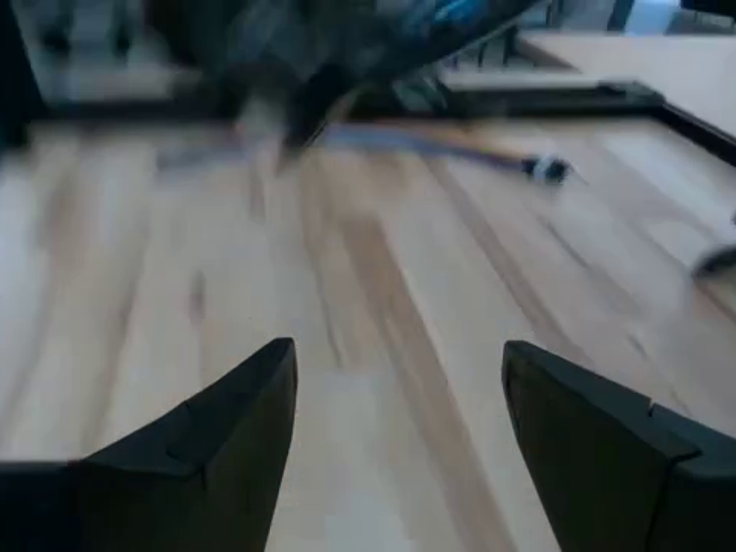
What depth does the camera see the surface at (x=502, y=155) at?
Answer:
Approximately 52 cm
Which of the two, the surface at (x=436, y=204) or the surface at (x=308, y=284), is further from the camera?
Answer:
The surface at (x=436, y=204)
Please tell me the depth of the surface at (x=468, y=356) as seen from the camera.
Answer:
Approximately 30 cm
